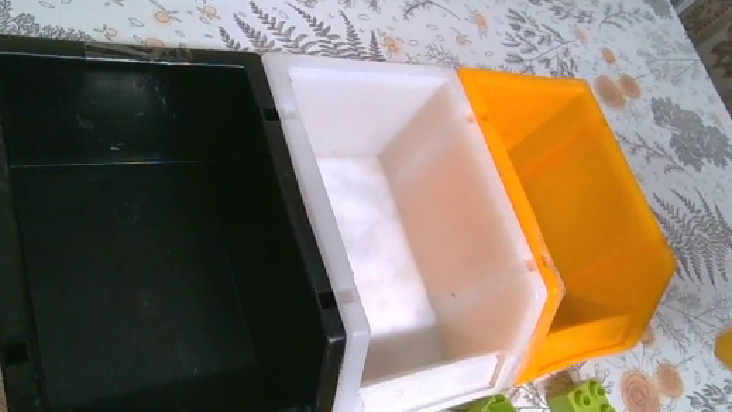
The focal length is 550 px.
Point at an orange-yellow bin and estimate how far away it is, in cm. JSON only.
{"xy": [574, 232], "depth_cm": 38.6}
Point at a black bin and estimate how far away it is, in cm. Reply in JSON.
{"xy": [138, 246], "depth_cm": 27.6}
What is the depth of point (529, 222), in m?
0.292
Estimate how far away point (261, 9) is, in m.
0.376
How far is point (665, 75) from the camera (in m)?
0.597
